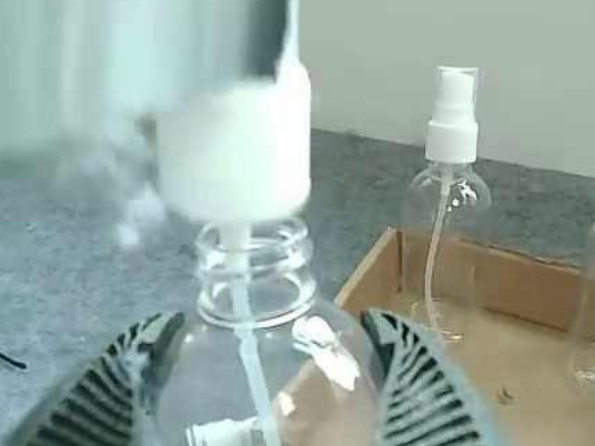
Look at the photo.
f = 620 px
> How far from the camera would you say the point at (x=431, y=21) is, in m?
0.450
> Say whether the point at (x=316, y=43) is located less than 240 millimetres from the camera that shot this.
nope
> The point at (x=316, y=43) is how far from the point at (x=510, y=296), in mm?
271
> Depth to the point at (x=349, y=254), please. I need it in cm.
40.2
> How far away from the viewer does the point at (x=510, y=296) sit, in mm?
339
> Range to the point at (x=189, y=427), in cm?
10.2
